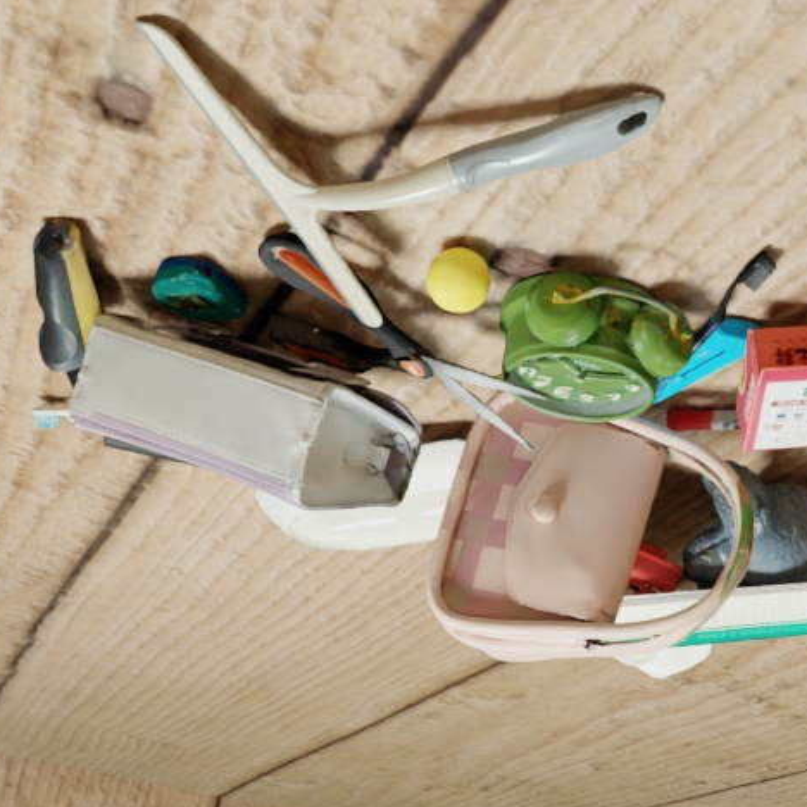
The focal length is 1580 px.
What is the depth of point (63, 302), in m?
1.052
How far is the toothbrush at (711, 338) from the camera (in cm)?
102.2
